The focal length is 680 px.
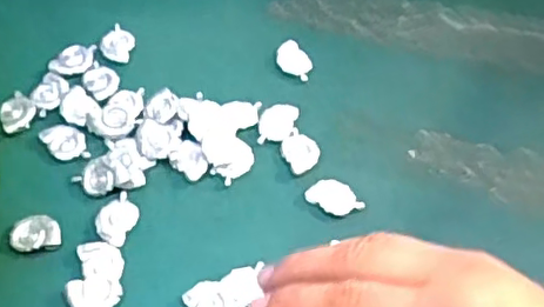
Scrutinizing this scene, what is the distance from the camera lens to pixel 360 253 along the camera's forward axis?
26.2 centimetres

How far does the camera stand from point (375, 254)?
0.26m

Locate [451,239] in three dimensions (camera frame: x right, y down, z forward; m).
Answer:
(0.091, 0.043, 0.346)

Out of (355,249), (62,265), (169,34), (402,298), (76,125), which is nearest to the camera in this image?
(402,298)

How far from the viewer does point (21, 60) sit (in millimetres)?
387

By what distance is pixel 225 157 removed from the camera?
35.6 centimetres

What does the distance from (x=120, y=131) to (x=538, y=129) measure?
0.764 feet

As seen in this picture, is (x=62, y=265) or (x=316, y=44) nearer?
(x=62, y=265)

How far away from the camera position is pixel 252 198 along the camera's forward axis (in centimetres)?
34.9

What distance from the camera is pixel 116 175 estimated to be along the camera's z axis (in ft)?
1.12

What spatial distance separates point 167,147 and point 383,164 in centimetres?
11.4

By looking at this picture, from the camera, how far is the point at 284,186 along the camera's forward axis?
1.157ft

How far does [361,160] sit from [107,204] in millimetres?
133

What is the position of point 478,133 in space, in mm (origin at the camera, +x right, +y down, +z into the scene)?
(115, -11, 381)

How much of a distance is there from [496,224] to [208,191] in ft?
0.49

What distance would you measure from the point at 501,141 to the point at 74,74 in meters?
0.24

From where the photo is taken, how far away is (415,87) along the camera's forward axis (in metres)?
0.40

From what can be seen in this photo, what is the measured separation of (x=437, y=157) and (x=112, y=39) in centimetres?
19.8

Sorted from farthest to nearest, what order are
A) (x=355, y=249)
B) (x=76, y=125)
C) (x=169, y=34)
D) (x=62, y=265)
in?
1. (x=169, y=34)
2. (x=76, y=125)
3. (x=62, y=265)
4. (x=355, y=249)

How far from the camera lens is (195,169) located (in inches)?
13.86

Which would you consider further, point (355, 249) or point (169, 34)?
point (169, 34)

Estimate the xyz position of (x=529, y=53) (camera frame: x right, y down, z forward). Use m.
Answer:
(0.159, -0.062, 0.419)

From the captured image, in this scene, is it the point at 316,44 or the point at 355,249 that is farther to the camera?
the point at 316,44
